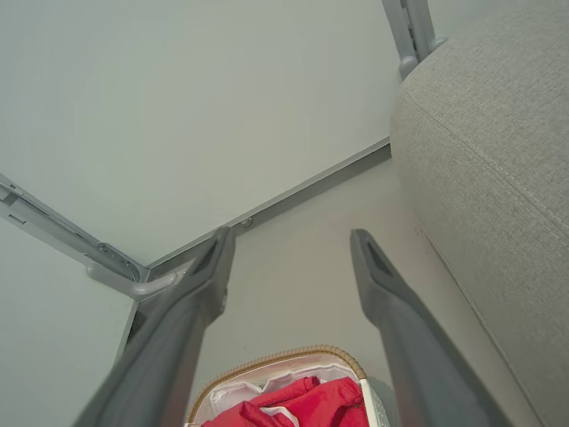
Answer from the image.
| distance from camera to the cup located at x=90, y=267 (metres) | Not in frame. |
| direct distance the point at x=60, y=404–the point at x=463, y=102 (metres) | 0.873 |
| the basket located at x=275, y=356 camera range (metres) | 0.426 |
